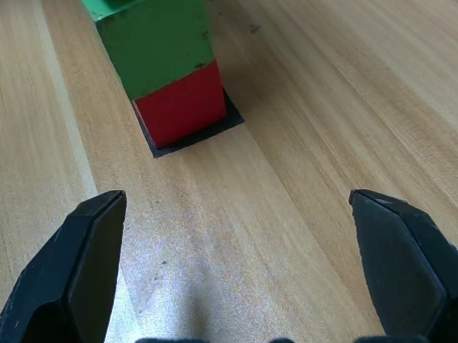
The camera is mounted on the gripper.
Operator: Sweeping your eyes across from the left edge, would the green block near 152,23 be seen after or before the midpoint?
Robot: Before
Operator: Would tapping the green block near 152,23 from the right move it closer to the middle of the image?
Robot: No
